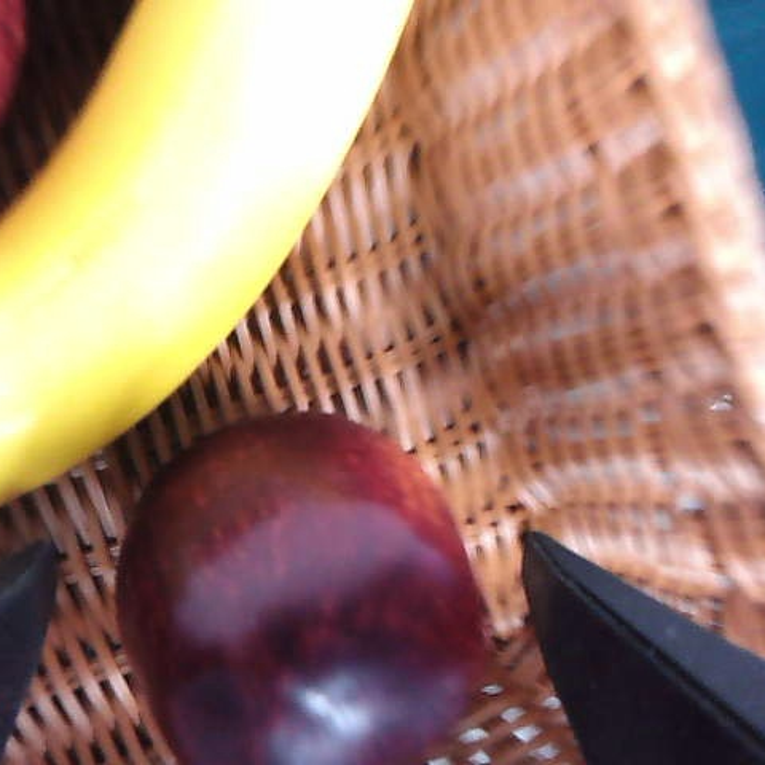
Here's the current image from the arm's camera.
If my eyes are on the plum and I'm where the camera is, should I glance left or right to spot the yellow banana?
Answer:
Left
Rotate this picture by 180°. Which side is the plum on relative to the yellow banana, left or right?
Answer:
Left
